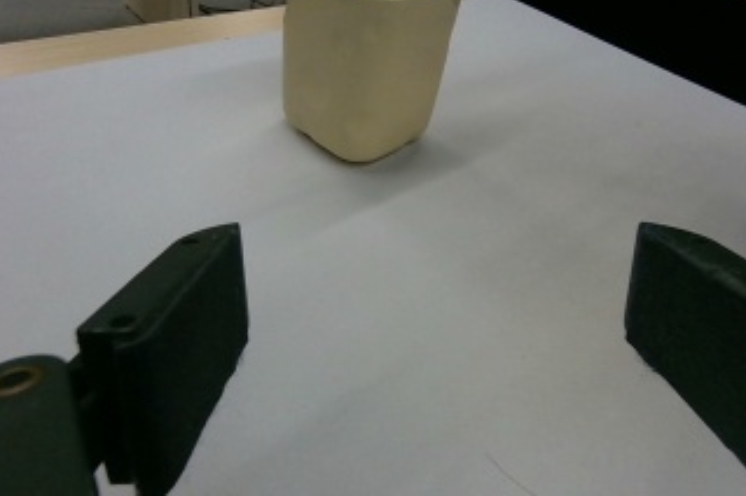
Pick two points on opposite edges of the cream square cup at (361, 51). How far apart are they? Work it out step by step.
Actual size ~ 9.9 cm
Edges: (283, 32), (441, 72)
Apparent size = sqrt((441 - 283)**2 + (72 - 32)**2) = 163 px
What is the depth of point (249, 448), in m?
0.185
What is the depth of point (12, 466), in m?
0.047
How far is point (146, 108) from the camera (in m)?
0.337
